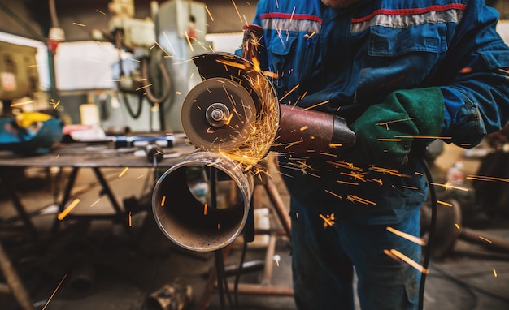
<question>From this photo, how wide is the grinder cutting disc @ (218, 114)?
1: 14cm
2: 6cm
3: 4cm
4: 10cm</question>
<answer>1</answer>
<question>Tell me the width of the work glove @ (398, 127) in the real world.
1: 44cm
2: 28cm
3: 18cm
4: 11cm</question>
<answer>4</answer>
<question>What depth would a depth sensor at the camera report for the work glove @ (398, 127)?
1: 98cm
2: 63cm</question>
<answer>2</answer>
